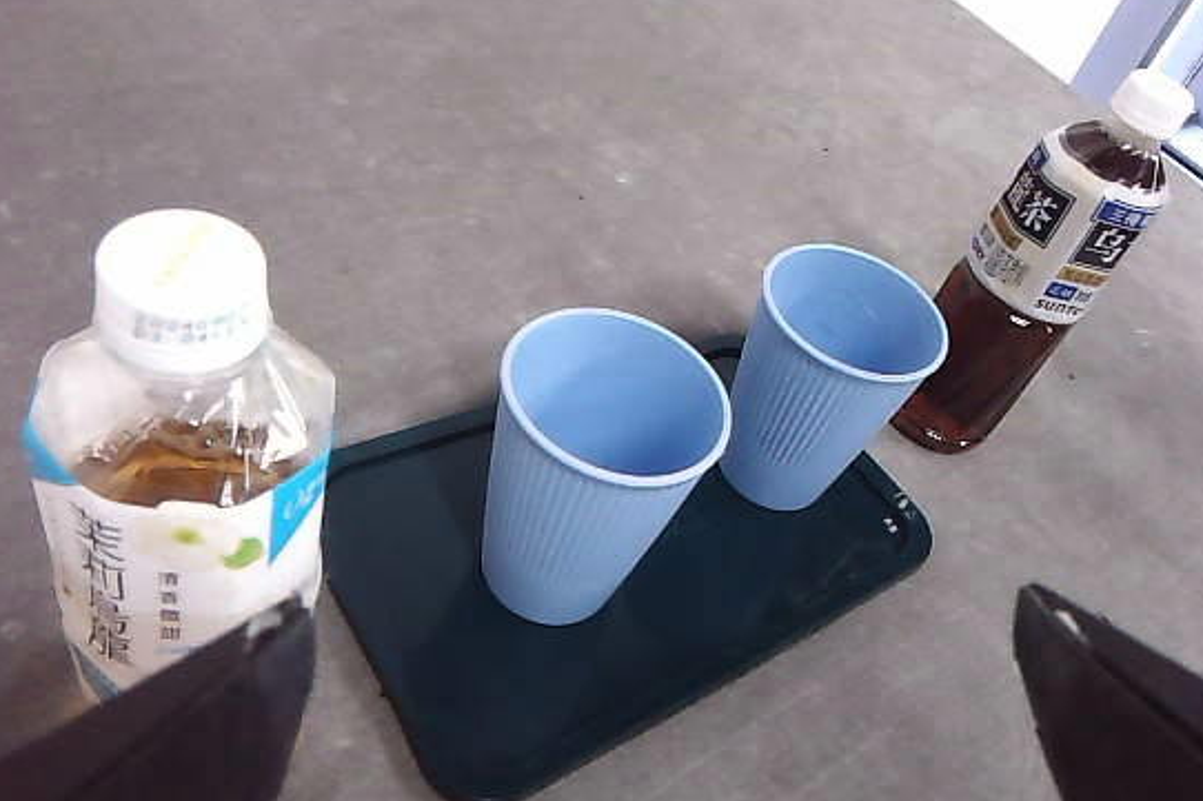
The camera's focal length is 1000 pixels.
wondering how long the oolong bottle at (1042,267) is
21.5 centimeters
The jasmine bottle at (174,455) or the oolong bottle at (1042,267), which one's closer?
The jasmine bottle
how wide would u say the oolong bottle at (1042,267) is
6.5 centimeters
